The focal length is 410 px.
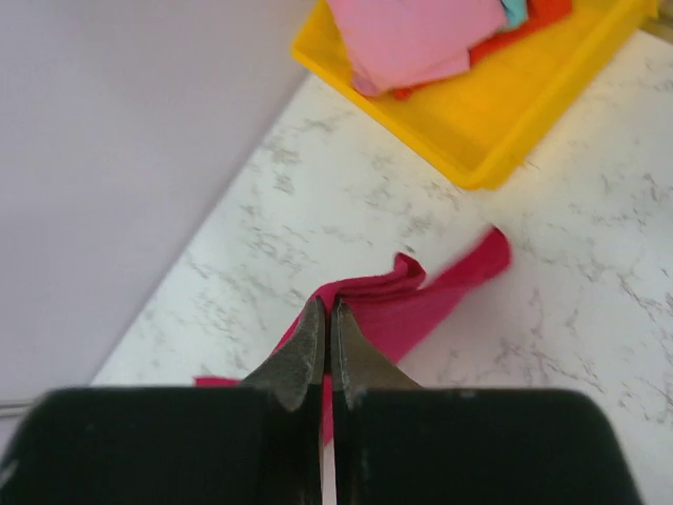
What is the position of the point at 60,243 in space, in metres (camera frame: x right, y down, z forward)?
(-0.440, -0.016, 0.654)

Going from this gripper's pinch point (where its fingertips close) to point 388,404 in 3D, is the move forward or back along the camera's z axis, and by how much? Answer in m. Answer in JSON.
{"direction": "back", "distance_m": 0.116}

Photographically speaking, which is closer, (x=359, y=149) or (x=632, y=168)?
(x=632, y=168)

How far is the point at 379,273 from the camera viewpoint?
1.542 ft

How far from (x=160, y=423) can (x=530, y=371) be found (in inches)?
14.69

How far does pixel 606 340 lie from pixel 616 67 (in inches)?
9.13

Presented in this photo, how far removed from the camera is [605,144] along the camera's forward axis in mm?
344

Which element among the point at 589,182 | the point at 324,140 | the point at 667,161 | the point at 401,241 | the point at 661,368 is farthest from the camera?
the point at 324,140

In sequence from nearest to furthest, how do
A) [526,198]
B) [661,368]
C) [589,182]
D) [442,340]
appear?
[661,368]
[589,182]
[526,198]
[442,340]

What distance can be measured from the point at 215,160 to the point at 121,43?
213mm

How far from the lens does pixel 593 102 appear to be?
0.357 metres

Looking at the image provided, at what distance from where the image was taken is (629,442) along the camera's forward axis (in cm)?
29.4

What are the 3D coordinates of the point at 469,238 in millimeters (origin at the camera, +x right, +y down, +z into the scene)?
(134, -15, 407)

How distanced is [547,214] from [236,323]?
17.69 inches

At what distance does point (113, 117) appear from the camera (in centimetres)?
55.4

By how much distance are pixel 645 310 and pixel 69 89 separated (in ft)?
2.126

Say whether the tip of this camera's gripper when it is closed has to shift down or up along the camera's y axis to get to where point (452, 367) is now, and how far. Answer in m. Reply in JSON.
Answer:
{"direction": "down", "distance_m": 0.088}

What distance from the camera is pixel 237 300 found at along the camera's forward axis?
0.633 meters

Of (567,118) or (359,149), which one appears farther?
(359,149)

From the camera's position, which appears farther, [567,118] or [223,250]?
[223,250]

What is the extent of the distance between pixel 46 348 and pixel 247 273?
1.620 ft

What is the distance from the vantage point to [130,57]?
0.513 meters

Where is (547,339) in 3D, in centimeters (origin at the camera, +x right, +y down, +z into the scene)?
(17.9, 7.2, 34.4)

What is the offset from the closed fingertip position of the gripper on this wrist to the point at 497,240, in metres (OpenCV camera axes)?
(0.153, -0.033, 0.230)

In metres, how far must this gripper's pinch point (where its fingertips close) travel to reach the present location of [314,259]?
0.394

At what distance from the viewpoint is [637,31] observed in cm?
34.6

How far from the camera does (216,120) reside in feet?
2.049
